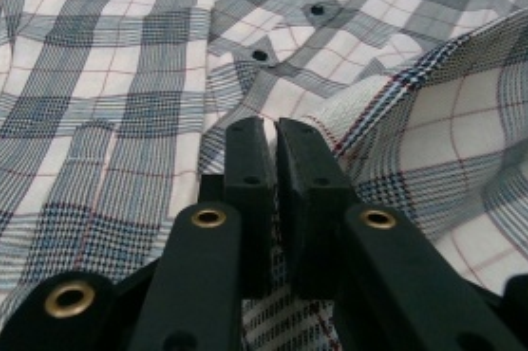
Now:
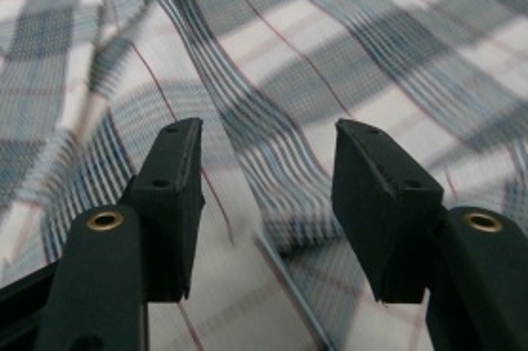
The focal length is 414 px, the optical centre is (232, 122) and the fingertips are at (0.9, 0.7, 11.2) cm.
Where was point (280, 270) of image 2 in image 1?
out of view
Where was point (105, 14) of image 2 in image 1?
[208, 102]
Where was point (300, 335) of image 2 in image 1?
out of view
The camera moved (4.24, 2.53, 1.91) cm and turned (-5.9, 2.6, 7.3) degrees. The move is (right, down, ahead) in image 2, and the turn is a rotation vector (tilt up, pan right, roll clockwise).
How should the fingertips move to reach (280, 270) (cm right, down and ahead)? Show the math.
Same point in image 1: out of view, so can't triangulate
Depth by eye ≈ 14.3 cm
Right of the camera = (x - centre x) * depth / focal length = (280 - 232) * 14.3 / 414 = 1.7 cm
Down from the camera = (y - centre y) * depth / focal length = (270 - 122) * 14.3 / 414 = 5.1 cm
Offset = (right, down, depth) - fingertips = (1.7, 5.1, 14.3) - (0.9, 0.7, 11.2) = (0.8, 4.4, 3.1) cm
Between the fingers? no
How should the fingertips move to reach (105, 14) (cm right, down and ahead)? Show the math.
Same point in image 1: (208, 102)
Lens distortion: small
Without the rotation = (208, 102) rotated by (5.9, -2.6, -7.3) degrees = (184, 63)
Shift in x = 184 - 105 = 79 px
Pixels from centre = 184 - 232 = -48 px
Depth = (focal length * move right - pixels from centre * move ahead) / shift = (414 * 4.24 - (-48) * 1.91) / 79 = (1755.36 - (-91.68)) / 79 = 1847.04 / 79 = 23.4 cm
Right of the camera = (x - centre x) * depth / focal length = (105 - 232) * 23.4 / 414 = -7.2 cm
Down from the camera = (y - centre y) * depth / focal length = (14 - 122) * 23.4 / 414 = -6.1 cm
Offset = (right, down, depth) - fingertips = (-7.2, -6.1, 23.4) - (0.9, 0.7, 11.2) = (-8.1, -6.8, 12.2) cm
Between the fingers? no
